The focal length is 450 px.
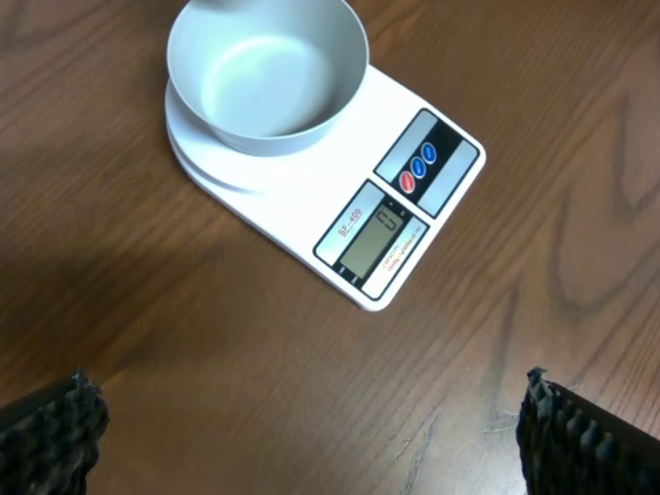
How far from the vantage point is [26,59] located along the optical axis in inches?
13.55

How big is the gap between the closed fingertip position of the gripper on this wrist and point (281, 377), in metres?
0.207

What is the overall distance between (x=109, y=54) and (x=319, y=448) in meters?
0.339

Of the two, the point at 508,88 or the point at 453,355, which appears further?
the point at 508,88

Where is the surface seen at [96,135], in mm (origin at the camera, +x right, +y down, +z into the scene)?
(-177, -85, 331)

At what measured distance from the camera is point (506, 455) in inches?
11.48

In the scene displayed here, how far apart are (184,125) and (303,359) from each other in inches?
6.84

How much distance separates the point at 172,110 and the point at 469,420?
0.937 ft

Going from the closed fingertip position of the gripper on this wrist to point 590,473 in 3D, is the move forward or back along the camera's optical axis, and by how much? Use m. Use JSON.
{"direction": "back", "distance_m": 0.017}

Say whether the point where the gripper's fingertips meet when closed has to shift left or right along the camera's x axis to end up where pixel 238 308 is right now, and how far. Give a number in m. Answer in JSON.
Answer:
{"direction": "left", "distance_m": 0.058}

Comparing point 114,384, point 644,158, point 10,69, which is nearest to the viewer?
point 114,384

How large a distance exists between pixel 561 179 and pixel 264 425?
286mm

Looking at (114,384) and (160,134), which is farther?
(160,134)

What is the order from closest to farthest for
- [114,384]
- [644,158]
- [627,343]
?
[114,384] → [627,343] → [644,158]

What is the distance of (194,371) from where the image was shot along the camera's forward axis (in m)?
0.290

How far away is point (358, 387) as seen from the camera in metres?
0.296

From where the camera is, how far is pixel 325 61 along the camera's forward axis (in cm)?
31.1

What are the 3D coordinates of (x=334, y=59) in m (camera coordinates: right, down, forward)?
(0.003, -0.129, 0.306)

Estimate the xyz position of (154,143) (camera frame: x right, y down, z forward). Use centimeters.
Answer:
(-13.3, -7.8, 33.3)

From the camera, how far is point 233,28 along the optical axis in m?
0.300

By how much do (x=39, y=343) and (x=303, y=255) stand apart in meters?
0.184

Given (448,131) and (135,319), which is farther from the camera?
(448,131)

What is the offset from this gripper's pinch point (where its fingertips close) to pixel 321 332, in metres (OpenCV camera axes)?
(-0.002, 0.024, 0.208)

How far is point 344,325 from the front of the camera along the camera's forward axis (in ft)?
1.005

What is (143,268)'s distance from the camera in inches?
12.03

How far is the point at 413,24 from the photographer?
1.255ft

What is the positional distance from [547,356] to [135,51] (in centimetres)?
38.9
